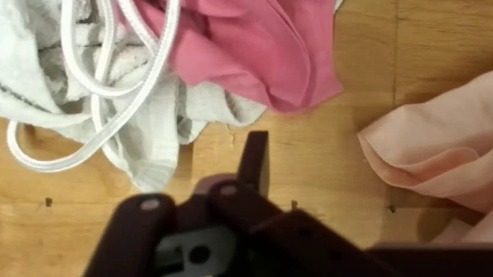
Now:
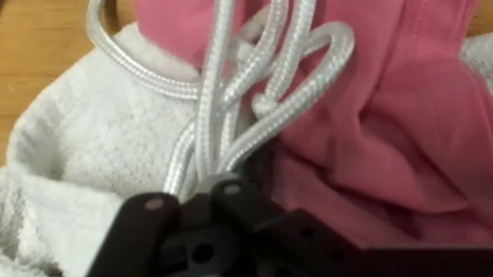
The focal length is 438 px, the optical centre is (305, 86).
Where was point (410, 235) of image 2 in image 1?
[203, 33]
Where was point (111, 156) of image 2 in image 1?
out of view
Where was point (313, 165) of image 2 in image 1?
out of view
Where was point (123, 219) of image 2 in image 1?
on the gripper
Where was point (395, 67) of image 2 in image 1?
out of view
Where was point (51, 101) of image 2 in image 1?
out of view
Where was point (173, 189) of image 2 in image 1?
out of view
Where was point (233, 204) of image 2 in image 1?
on the gripper
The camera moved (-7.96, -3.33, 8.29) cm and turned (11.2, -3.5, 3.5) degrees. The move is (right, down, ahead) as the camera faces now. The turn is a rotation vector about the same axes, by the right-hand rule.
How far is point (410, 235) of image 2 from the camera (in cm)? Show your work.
Same point in image 1: (203, 33)
Lens distortion: small
Without the rotation = (203, 33) rotated by (-11.2, 3.5, -3.5) degrees = (231, 124)
Disparity in x = 231 - 410 = -179 px
Pixels from centre = 231 - 305 = -74 px
Depth = (focal length * move right - pixels from centre * move ahead) / disparity = (438 * (-7.96) - (-74) * 8.29) / (-179) = (-3486.48 - (-613.46)) / (-179) = -2873.02 / (-179) = 16.1 cm
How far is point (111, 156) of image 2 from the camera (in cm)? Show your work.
Same point in image 1: out of view, so can't triangulate
Depth ≈ 16.8 cm
